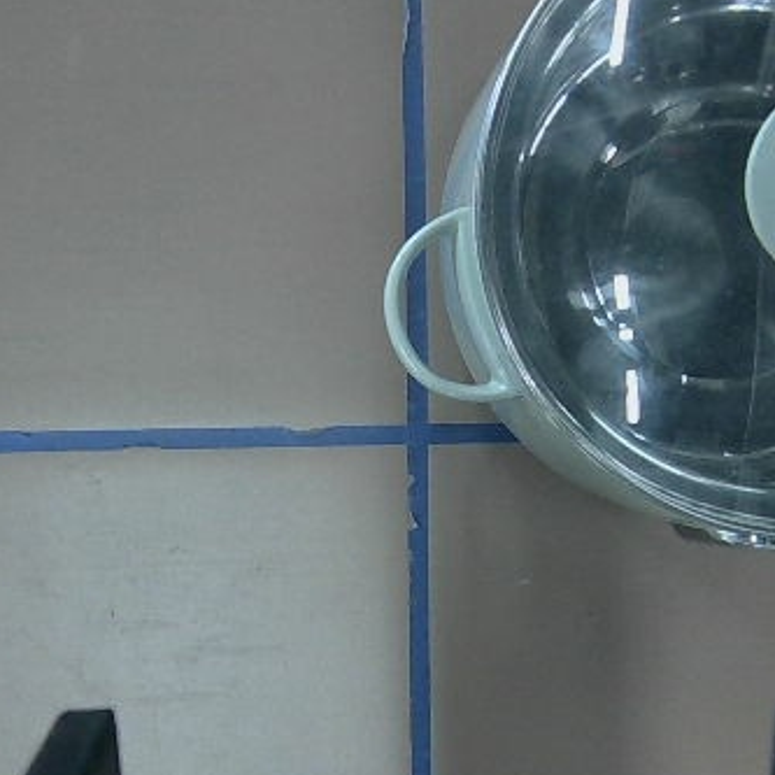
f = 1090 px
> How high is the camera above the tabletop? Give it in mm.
526
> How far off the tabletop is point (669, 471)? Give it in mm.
131
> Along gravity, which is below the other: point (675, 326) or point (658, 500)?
point (675, 326)
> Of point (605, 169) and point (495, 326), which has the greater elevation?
point (495, 326)
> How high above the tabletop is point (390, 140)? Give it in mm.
0
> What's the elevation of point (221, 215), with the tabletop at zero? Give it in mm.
0
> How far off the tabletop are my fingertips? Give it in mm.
371
